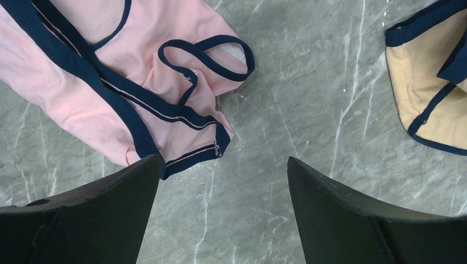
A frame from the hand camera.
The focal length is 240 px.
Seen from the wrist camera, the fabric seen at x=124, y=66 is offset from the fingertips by 8.1cm to the left.
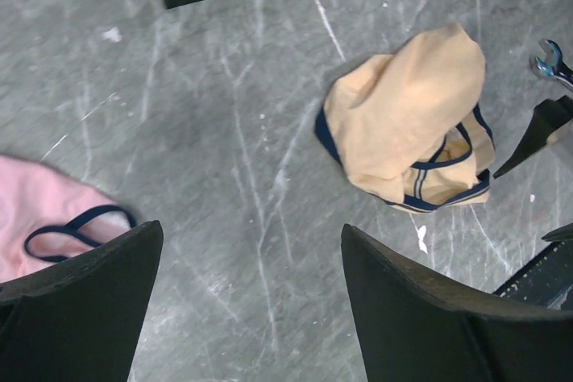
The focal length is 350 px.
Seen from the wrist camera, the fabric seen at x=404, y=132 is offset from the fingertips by 13.1cm to the right.
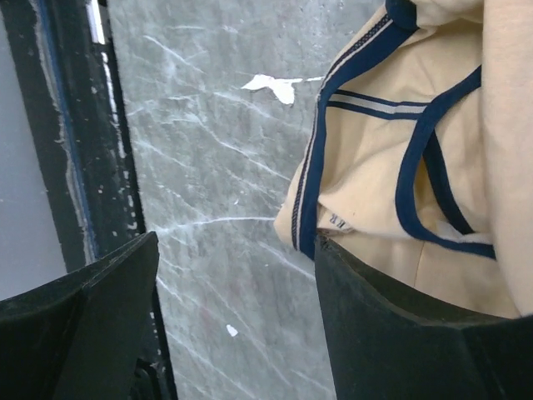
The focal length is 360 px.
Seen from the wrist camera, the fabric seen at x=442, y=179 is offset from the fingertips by 8.7cm to the right.
